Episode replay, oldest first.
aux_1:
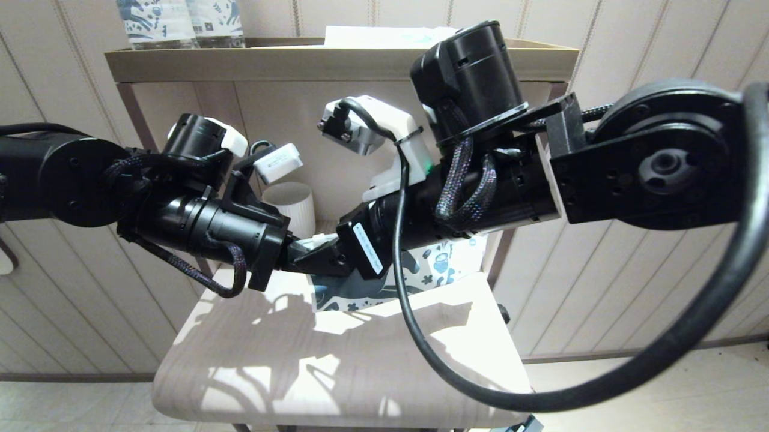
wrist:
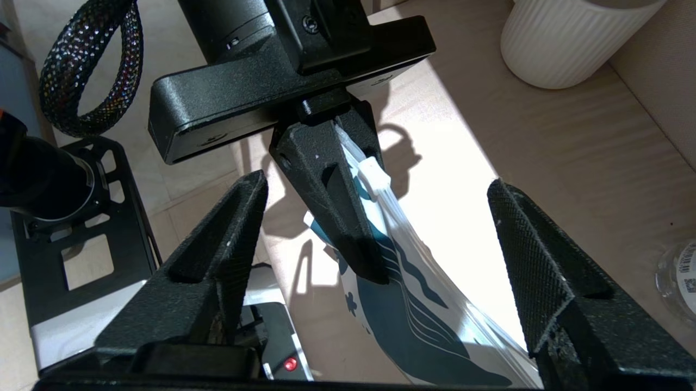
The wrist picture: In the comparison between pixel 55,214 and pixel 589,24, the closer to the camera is pixel 589,24.
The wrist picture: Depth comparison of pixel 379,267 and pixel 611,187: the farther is pixel 611,187.
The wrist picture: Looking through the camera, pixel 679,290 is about twenty-four centimetres away.
